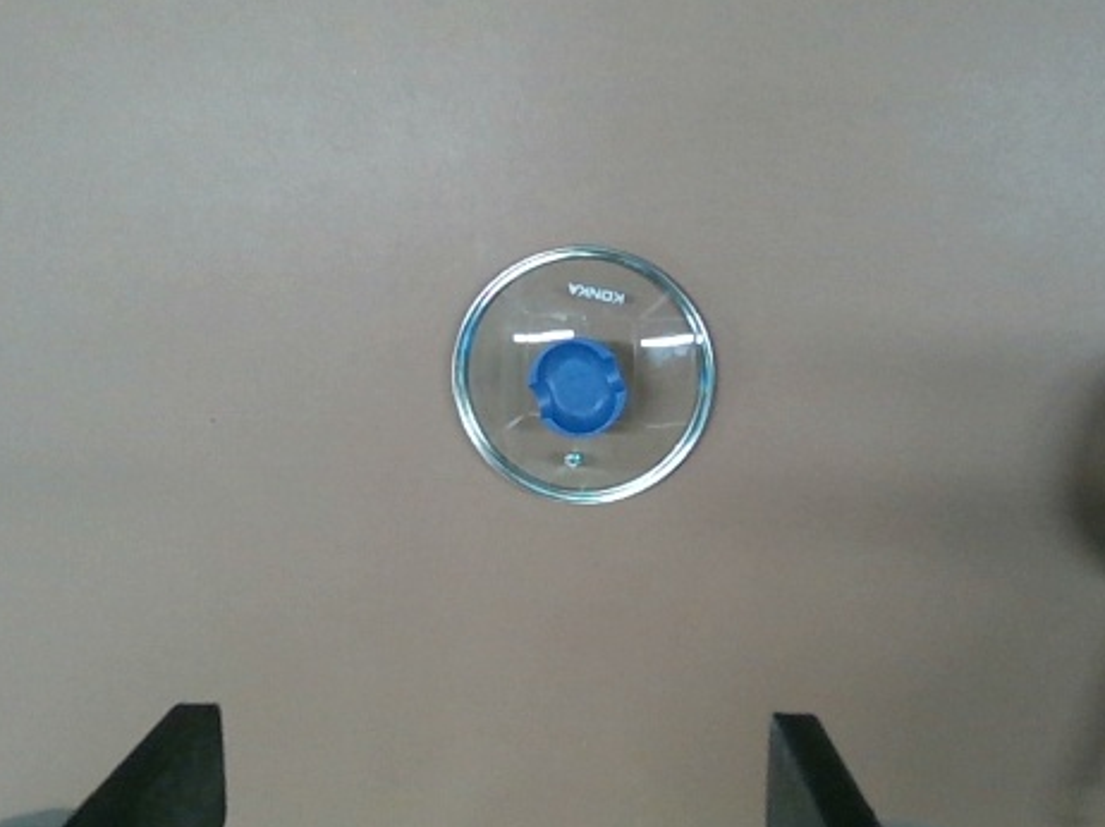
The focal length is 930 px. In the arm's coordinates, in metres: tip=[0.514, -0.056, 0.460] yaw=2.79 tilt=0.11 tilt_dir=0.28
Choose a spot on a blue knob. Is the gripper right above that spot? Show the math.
Blue knob: pixel (577, 383)
Where the gripper would land: (599, 414)
Offset right in the picture ≈ -0.014 m
Offset up in the picture ≈ 0.020 m
Picture right, in the arm's axes = (cos(yaw), sin(yaw)) = (cos(2.79), sin(2.79)) = (-0.939, 0.344)
Picture up, in the arm's axes = (-sin(yaw), cos(yaw)) = (-0.344, -0.939)
Move = offset right × picture right + offset up × picture up = -0.014 × (-0.939, 0.344) + 0.020 × (-0.344, -0.939) = (0.006, -0.024) m
Goal = tip + move = (0.514, -0.056) + (0.006, -0.024) = (0.520, -0.080) m
Length of the move = √(0.006² + (-0.024)²) = 0.025 m
Lined up (within 0.02 m)? 0.025 ≥ 0.02, so no
